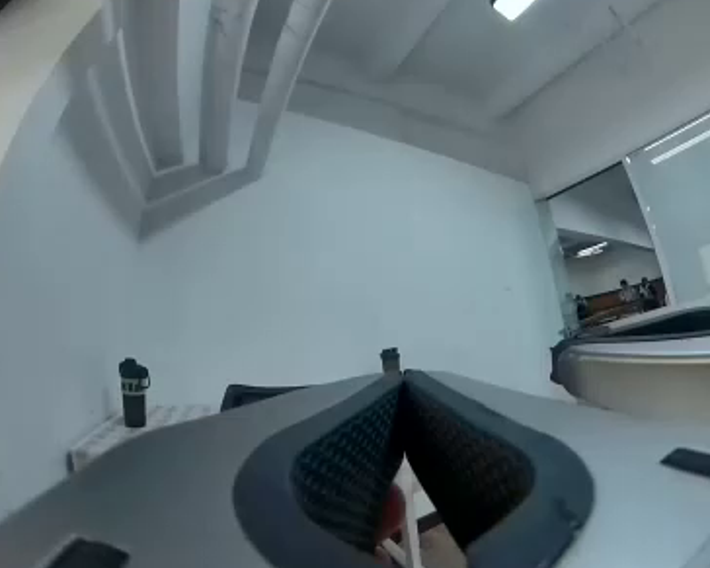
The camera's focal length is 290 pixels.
What's the depth of the point at 246,114 in this frame? I need it in m. Answer in a sentence. -> The camera is 1.6 m from the point at 246,114.
Report the depth value at the point at 627,344. I need it in m. Tell me briefly. -> Around 0.1 m.
Which is closer: the point at 196,18, the point at 547,133? Tell me briefly. -> Looks like the point at 196,18.
Please compare the point at 194,332 and the point at 595,79 and say which is nearer to the camera. Tell me briefly. -> Should be the point at 194,332.
Work out how far the point at 394,365 is from the camera's viewpoint. I need it in m. Tell me briefly. -> 1.5 m from the camera.
